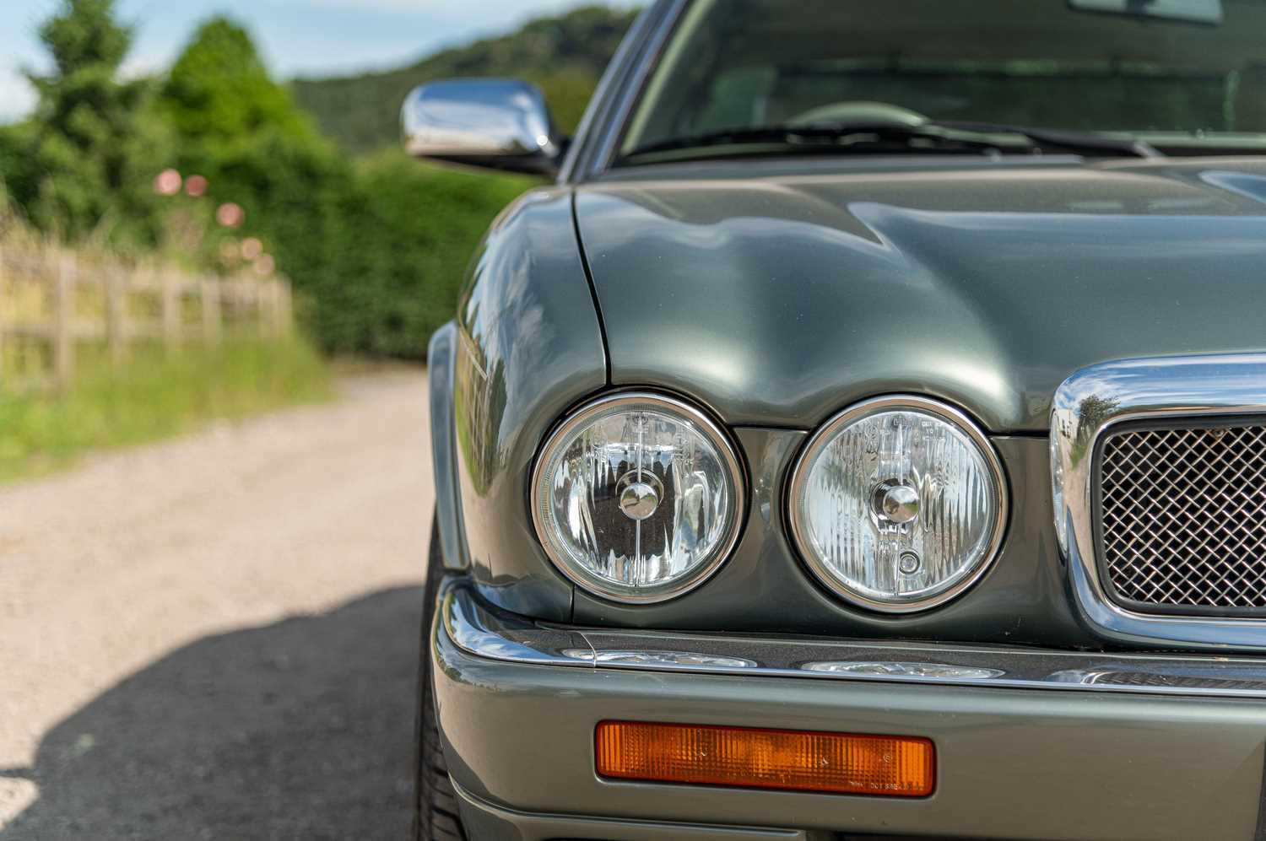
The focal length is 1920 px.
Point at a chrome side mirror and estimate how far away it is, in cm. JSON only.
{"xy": [481, 126], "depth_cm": 218.8}
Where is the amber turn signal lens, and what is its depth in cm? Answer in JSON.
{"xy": [766, 759], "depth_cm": 143.3}
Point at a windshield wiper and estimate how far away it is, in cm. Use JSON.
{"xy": [901, 138], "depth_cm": 206.0}
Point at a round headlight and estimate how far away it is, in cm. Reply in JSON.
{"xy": [899, 504], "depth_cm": 149.1}
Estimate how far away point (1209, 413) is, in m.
1.471
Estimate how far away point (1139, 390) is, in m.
1.476
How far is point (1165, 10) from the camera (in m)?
2.344
